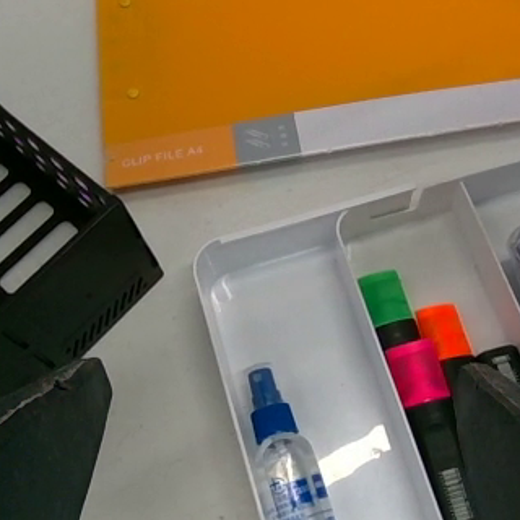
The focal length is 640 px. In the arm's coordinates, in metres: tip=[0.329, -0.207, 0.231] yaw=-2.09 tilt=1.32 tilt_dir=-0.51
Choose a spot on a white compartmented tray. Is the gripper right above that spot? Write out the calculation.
White compartmented tray: at (283, 306)
Spot straight below the gripper: (301, 498)
Error right in the image ≈ -0.012 m
Error up in the image ≈ 0.114 m
Image right, in the arm's axes = (cos(yaw), sin(yaw)) = (cos(-2.09), sin(-2.09)) = (-0.496, -0.868)
Image up, in the arm's axes = (-sin(yaw), cos(yaw)) = (0.868, -0.496)
Move = error right × image right + error up × image up = -0.012 × (-0.496, -0.868) + 0.114 × (0.868, -0.496) = (0.105, -0.046) m
Target = tip + move = (0.329, -0.207) + (0.105, -0.046) = (0.434, -0.253) m
Length of the move = √(0.105² + (-0.046)²) = 0.115 m
Lined up (within 0.02 m)? 0.115 ≥ 0.02, so no
